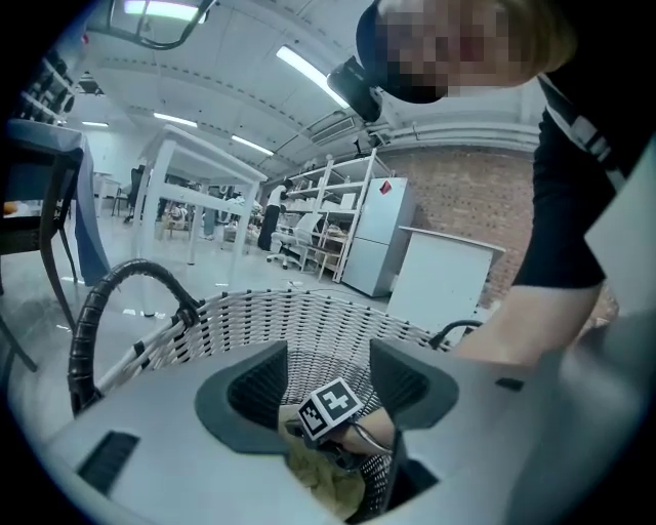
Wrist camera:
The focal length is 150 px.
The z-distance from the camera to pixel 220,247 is 2.09m.
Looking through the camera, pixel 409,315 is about 0.86m away.
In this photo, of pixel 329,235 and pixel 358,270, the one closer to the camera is pixel 358,270.
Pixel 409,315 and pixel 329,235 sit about 1.77m from each other.
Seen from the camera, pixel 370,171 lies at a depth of 1.97m.
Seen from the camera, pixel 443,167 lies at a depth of 1.80m.
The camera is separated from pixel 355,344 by 0.31m.
